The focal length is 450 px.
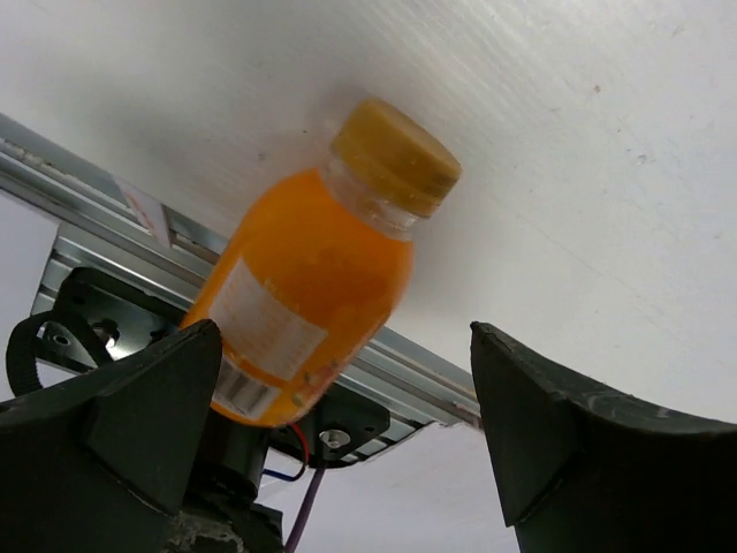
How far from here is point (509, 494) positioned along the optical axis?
110 mm

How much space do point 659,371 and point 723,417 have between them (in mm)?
69

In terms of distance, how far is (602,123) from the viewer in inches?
6.10

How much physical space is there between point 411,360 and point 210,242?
0.123 meters

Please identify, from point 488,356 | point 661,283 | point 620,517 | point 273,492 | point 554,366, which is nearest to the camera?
point 620,517

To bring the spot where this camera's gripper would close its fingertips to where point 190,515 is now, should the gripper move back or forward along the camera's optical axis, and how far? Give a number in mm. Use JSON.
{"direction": "forward", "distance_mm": 25}

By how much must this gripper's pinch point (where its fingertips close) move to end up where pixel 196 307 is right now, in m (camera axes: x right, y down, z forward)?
(-0.053, -0.007, 0.013)

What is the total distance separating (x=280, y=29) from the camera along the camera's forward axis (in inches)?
5.57

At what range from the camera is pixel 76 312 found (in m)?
0.235

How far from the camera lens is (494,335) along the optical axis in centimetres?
12.6

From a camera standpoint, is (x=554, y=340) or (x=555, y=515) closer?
(x=555, y=515)

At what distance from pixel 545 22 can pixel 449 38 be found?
2.9 cm

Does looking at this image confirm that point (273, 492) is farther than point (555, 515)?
Yes

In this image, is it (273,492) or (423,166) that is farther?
(273,492)

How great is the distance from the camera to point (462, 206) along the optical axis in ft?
0.593

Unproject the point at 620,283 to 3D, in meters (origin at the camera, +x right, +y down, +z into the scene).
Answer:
(0.118, 0.001, 0.203)

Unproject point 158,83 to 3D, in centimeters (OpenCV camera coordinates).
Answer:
(-7.0, -6.8, 15.5)

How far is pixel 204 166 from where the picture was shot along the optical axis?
176 mm

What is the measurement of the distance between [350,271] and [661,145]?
0.121 meters

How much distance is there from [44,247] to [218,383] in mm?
122

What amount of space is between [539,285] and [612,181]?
0.056 metres

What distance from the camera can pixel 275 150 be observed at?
0.170 metres

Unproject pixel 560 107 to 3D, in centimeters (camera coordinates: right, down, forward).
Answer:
(6.8, -5.9, 15.2)

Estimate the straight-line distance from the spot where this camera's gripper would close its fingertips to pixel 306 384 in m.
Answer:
0.023

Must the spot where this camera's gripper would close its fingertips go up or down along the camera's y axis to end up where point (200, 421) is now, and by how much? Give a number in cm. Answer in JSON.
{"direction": "down", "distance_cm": 2.4}

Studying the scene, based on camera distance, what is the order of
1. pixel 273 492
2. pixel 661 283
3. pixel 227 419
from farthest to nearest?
1. pixel 273 492
2. pixel 227 419
3. pixel 661 283

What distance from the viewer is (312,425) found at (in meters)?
0.292
